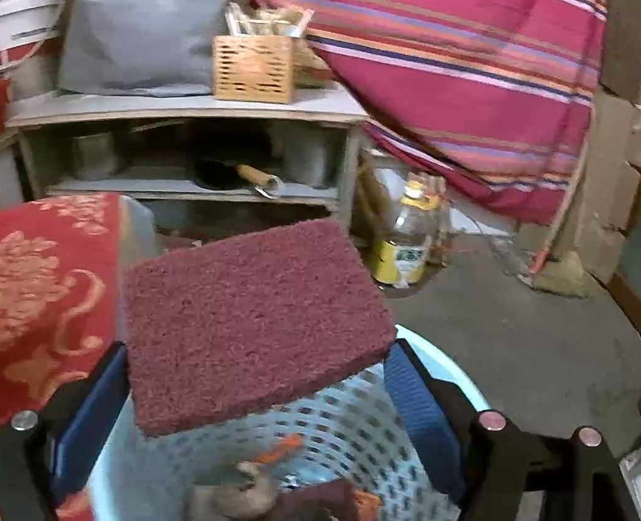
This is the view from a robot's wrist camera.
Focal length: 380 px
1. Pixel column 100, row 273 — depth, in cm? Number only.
31.6
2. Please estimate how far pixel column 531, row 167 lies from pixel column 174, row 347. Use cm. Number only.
137.2
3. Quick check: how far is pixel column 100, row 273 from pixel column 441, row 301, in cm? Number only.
99.0
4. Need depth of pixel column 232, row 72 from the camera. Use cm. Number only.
63.7
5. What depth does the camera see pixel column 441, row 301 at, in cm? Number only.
111.4
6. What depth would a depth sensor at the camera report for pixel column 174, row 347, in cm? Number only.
10.5
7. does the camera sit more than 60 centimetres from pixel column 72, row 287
No.
